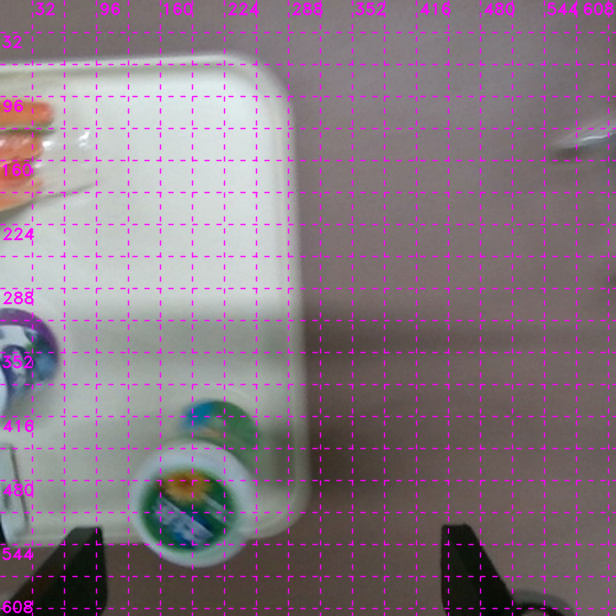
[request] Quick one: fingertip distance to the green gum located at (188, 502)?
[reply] 112 mm
